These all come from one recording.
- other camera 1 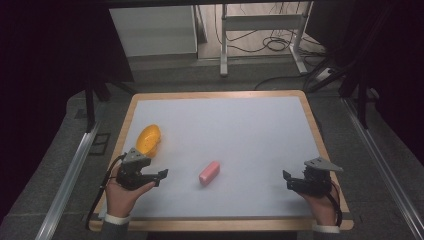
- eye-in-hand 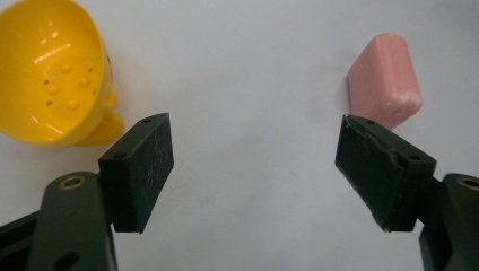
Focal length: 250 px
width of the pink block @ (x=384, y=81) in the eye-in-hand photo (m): 0.06
